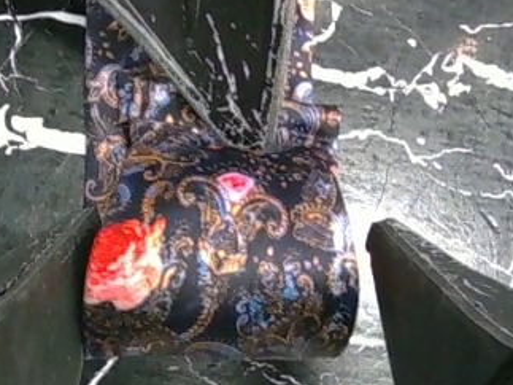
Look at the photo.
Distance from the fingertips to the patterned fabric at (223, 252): 2 cm.
